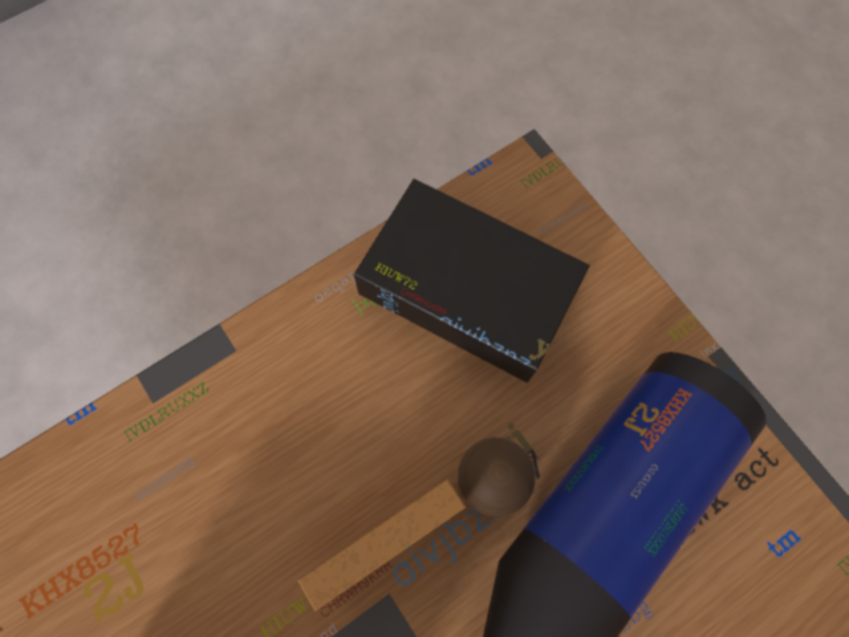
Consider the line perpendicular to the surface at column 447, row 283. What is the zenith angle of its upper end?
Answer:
0 deg
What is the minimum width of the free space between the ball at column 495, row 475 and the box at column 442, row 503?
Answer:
0.5 centimeters
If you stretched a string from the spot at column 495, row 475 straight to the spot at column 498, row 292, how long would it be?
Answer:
10.5 centimeters
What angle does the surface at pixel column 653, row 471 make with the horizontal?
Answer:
9 deg
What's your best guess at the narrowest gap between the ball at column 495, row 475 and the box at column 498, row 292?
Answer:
4.0 centimeters
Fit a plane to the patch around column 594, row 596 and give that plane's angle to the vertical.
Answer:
78 deg
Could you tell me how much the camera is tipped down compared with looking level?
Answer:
72 deg
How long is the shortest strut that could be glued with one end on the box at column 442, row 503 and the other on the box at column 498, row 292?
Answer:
7.8 centimeters
